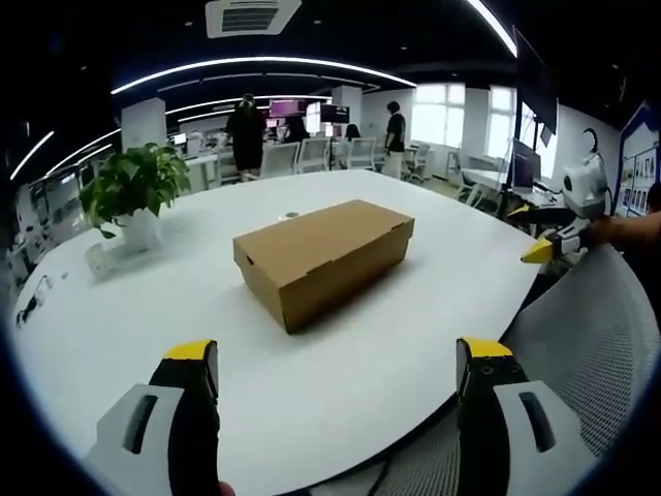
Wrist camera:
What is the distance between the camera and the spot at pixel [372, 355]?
25.3 centimetres
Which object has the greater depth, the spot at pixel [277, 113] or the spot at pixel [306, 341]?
the spot at pixel [277, 113]
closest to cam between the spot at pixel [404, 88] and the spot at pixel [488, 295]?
the spot at pixel [488, 295]
